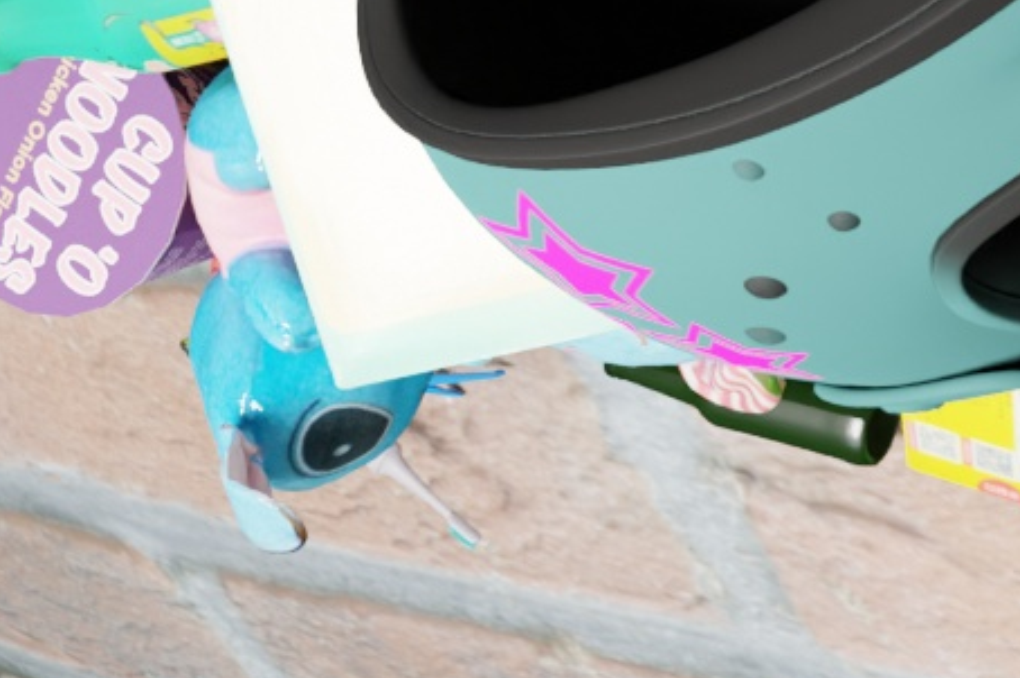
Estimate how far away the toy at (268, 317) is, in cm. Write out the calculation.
Endpoints: (225, 71), (342, 478)
Real size ≈ 16.3 cm
Size in pixels = √((342 − 225)² + (478 − 71)²) = 423 px
Focal length ≈ 2060 px
Distance = focal length × real size ÷ size in pixels = 2060 × 16.3 ÷ 423 = 79.4 cm
